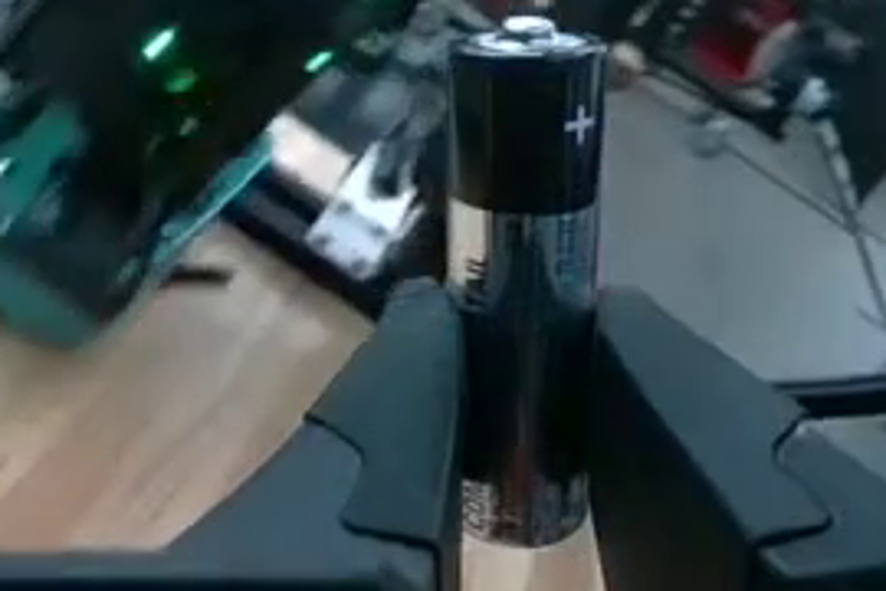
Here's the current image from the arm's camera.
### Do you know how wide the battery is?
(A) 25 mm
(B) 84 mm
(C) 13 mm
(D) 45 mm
C

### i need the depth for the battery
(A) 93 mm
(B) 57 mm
A

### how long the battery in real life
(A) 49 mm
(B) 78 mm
A

